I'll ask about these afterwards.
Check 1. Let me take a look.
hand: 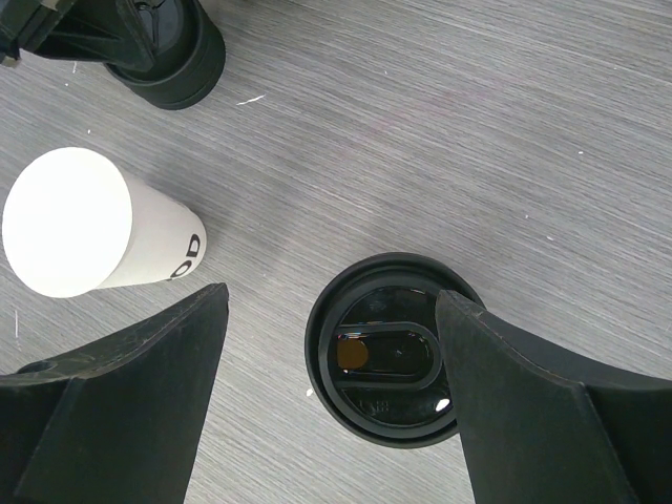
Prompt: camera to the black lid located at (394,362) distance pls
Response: 17.7 cm

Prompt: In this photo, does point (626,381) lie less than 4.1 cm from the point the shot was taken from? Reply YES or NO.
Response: NO

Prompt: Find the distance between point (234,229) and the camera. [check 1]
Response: 33.4 cm

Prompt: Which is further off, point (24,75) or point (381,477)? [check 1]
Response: point (24,75)

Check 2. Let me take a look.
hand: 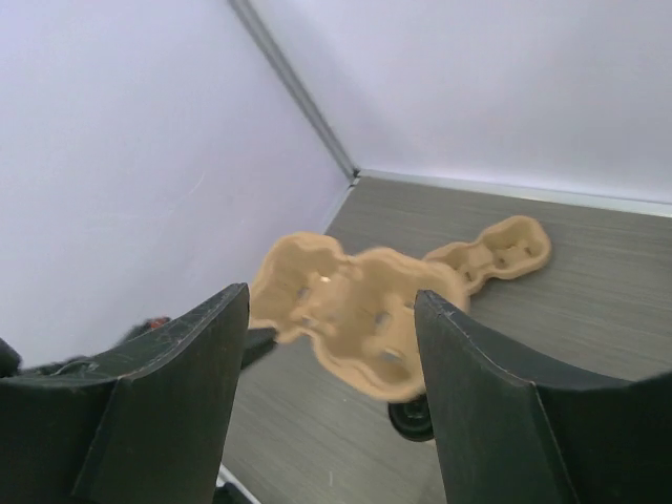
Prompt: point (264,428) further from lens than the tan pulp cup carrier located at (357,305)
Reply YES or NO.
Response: YES

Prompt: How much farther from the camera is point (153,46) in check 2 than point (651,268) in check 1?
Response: 41.9 cm

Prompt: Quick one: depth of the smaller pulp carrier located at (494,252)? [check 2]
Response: 71.1 cm

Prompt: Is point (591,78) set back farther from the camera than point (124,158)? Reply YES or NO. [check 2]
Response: NO

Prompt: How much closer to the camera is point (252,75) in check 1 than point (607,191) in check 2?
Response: 36.4 cm

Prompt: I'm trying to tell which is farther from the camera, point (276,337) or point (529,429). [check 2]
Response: point (276,337)

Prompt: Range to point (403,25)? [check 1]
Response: 32.2 cm

